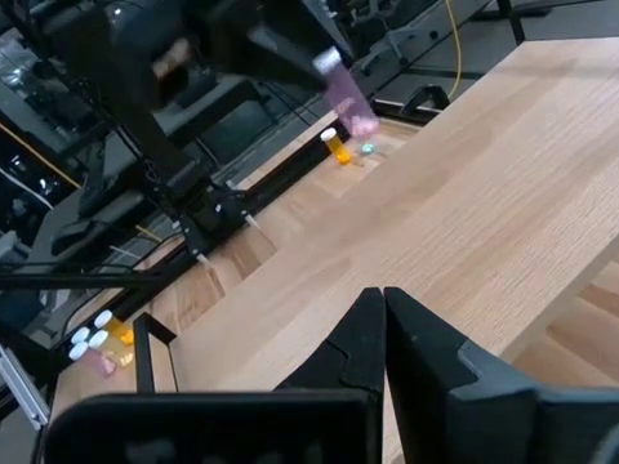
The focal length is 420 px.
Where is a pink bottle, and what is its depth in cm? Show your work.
Location: (346, 98)
Opposite edges: (319, 54), (368, 136)
Span in pixels = sqrt((368 - 319)^2 + (136 - 54)^2) = 96 px
True span: about 6.5 cm
Depth = focal length * true span / span in pixels = 420 * 6.5 / 96 = 28.4 cm
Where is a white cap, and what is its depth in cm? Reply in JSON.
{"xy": [76, 352], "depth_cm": 59.0}
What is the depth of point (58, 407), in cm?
62.1
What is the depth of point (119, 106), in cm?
57.0
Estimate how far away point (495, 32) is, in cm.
300.6
